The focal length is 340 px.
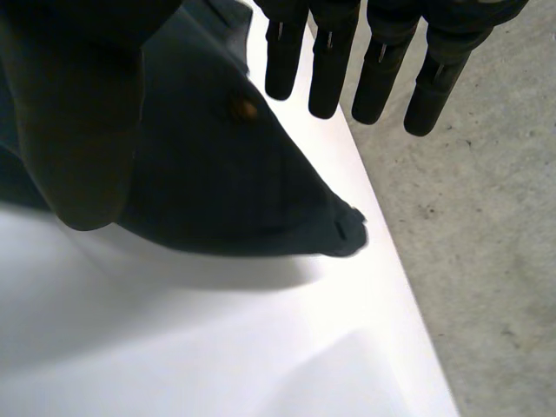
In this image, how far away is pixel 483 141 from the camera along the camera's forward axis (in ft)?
1.60

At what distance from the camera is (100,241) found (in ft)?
0.64

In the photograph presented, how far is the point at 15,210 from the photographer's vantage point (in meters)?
0.17

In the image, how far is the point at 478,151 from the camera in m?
0.49

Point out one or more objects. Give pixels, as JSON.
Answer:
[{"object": "small brass-coloured stud", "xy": [245, 108]}]
